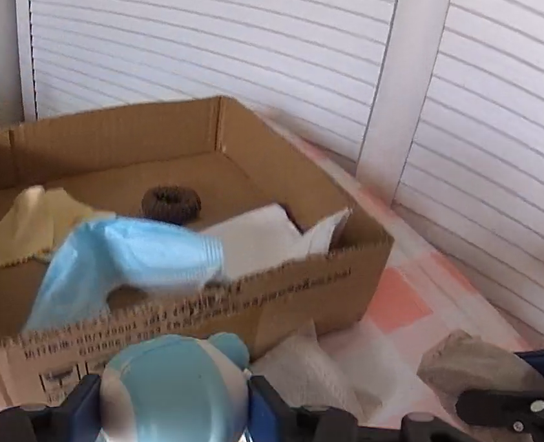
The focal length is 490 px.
distance from camera to the cardboard box near (318, 284), in inches?
Answer: Approximately 11.0 inches.
When you look at this picture and think about how far things are from the camera, which would you say is nearer, the light-blue plush toy near (176, 410) or the blue face mask near (130, 258)?
Answer: The light-blue plush toy.
Give me the direct distance from the light-blue plush toy near (176, 410) to the blue face mask near (130, 258). Answer in inches.
Answer: Approximately 7.3 inches.
Does the surface at (417, 174) fall at a range of less than 11 inches from the camera? Write 1 for yes and 0 for no.
Answer: 0
What's the depth of the surface at (159, 230) in this frame, in inches?
Answer: Approximately 11.3 inches.
What depth does the camera see the surface at (515, 44) at, in inches?
Answer: Approximately 15.1 inches.
